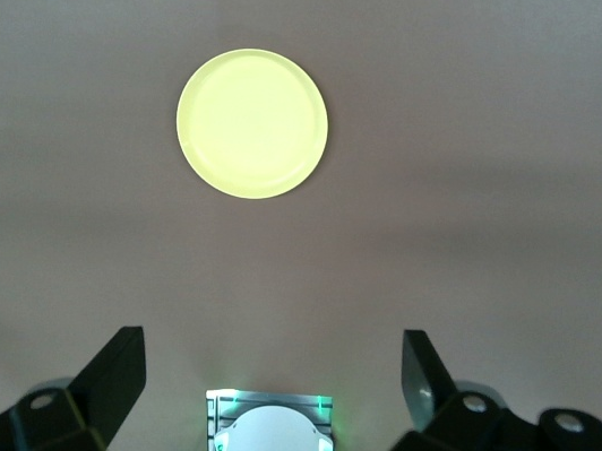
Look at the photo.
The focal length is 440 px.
### Along the gripper's forward direction, how far do the fingertips have left to the yellow plate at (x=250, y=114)?
A. 25.9 centimeters
B. 39.7 centimeters
B.

### Work out whether, in its camera frame, the gripper shifts up or down to point straight at the yellow plate.
A. up
B. down
A.

### Tell me if the yellow plate is further right than the fingers.
A. Yes
B. No
B.

